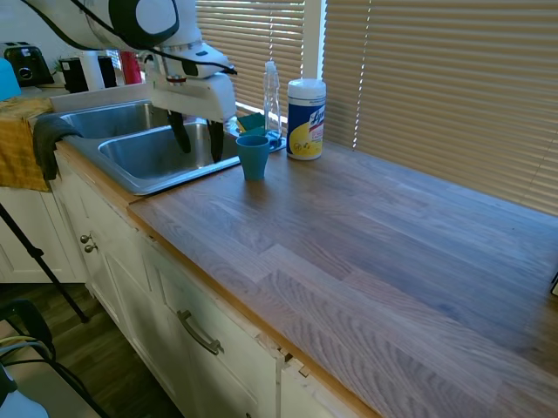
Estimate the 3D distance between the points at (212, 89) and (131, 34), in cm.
13.7
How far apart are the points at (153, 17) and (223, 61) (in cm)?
12.5
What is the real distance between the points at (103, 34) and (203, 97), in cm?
16.8
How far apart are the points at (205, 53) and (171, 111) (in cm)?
15.2
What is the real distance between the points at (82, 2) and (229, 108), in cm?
23.8
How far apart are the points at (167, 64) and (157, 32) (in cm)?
8.5
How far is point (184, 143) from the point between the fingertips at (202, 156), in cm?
4.7
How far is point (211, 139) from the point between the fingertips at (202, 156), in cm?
7.1
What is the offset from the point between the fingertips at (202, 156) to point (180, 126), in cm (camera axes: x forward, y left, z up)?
-2.0, 4.0, 5.6
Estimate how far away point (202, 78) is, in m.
0.54
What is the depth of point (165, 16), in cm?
46.5
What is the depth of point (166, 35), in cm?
47.9
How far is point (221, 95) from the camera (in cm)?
55.2
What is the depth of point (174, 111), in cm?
65.1
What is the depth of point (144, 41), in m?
0.46
